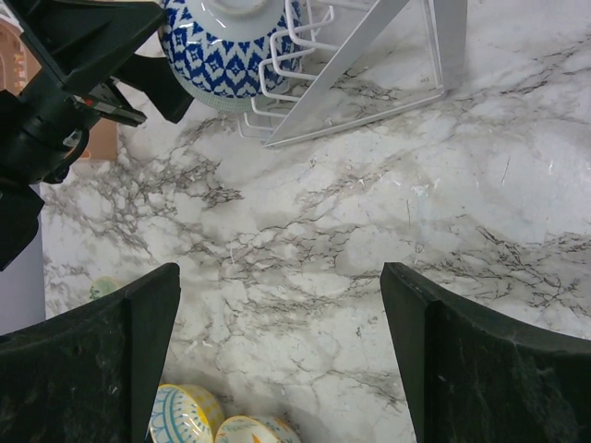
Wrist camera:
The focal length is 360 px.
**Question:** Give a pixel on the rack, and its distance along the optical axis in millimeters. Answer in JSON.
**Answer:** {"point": [351, 55], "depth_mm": 202}

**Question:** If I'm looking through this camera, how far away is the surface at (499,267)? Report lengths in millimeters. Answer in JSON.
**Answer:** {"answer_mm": 291}

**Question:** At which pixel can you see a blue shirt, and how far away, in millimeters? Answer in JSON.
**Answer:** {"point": null, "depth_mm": null}

